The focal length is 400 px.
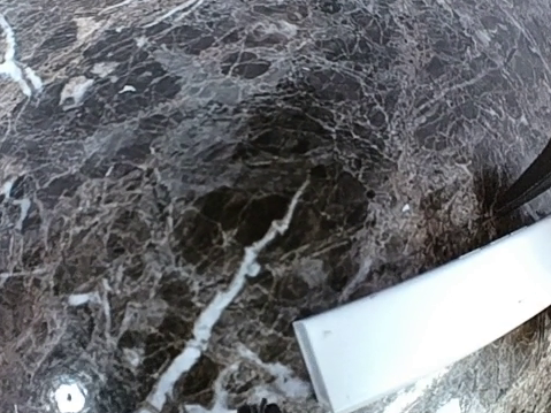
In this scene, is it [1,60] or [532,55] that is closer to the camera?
[1,60]

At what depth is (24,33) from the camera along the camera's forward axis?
0.147 m

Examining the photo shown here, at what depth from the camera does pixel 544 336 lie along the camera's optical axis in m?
0.134

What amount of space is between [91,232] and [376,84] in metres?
0.126

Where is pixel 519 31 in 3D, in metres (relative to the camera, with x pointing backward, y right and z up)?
(-0.189, 0.147, 0.103)

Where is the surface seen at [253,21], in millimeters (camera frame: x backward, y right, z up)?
(-161, -9, 82)

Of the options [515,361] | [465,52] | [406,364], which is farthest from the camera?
[465,52]

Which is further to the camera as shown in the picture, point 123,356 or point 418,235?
point 418,235

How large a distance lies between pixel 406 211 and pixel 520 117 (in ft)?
0.292

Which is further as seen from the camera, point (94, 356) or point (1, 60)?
point (1, 60)

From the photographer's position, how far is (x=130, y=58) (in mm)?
148

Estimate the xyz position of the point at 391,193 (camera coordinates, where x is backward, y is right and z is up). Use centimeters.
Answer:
(-14.3, 4.3, 0.5)

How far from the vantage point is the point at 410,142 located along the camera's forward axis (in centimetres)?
15.2

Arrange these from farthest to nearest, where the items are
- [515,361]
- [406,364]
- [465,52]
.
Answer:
[465,52], [515,361], [406,364]

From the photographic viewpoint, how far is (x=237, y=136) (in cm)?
14.2

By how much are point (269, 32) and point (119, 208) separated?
3.82 inches

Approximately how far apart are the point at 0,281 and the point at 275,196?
0.104 metres

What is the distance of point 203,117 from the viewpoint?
143 millimetres

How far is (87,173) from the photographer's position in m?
0.131

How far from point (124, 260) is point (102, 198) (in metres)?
0.024

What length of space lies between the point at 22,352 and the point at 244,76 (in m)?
0.132

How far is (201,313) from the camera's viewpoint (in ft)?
0.399

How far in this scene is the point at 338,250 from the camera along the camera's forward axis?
0.134 metres
